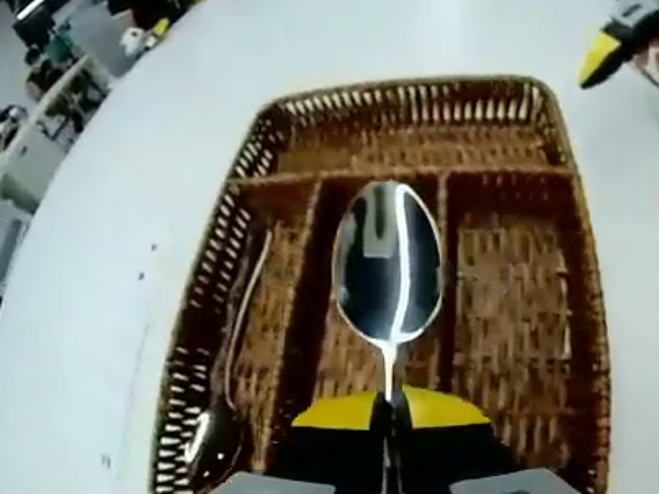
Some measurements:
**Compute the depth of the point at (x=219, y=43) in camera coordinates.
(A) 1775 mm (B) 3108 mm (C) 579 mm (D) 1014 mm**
C

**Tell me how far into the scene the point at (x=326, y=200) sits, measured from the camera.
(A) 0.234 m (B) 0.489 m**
A

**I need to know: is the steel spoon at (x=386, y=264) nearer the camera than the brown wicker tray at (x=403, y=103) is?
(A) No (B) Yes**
B

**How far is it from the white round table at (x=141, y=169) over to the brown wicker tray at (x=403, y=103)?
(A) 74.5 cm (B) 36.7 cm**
B

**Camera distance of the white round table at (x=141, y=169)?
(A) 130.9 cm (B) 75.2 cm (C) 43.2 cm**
C

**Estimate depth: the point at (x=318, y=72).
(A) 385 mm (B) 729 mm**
A

